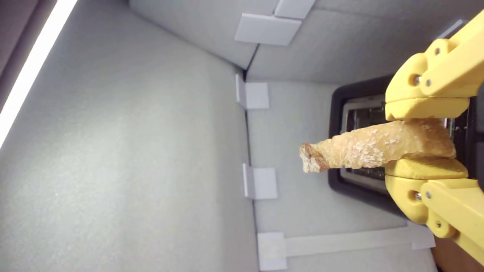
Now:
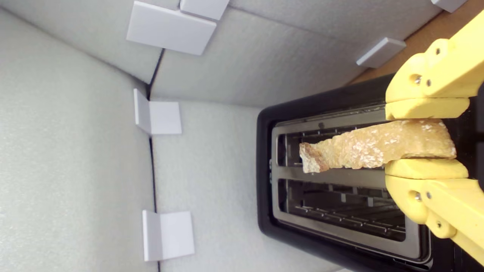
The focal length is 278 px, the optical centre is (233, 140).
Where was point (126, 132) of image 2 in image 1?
[231, 108]
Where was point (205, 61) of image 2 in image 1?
[290, 49]
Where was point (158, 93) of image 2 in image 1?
[252, 76]
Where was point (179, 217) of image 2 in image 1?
[267, 171]
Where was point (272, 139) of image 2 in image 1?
[343, 114]
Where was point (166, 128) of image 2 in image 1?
[258, 104]
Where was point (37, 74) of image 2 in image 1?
[180, 71]
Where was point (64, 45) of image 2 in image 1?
[192, 47]
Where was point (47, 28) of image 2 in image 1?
[182, 36]
